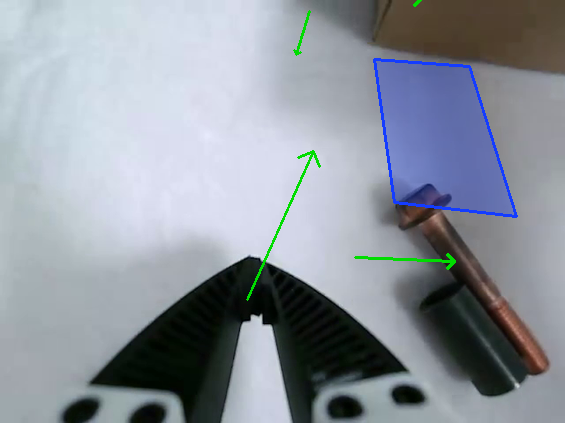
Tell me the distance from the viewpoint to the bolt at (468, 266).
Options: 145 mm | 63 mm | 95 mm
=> 145 mm
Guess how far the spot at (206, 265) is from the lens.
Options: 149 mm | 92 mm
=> 149 mm
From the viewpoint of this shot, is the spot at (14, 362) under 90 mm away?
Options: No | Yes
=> No
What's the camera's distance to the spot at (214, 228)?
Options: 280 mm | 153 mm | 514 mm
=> 153 mm
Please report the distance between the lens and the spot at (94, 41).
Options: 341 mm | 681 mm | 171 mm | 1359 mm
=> 171 mm
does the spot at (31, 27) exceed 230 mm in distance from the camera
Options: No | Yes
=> No
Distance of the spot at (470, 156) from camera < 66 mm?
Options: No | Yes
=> No
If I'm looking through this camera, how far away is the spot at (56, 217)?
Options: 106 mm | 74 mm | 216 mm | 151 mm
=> 151 mm
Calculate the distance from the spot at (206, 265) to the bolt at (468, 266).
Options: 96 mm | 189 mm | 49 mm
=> 96 mm
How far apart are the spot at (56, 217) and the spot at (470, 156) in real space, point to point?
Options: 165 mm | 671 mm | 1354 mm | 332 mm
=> 165 mm
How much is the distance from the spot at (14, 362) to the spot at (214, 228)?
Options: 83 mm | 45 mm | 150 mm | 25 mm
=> 83 mm
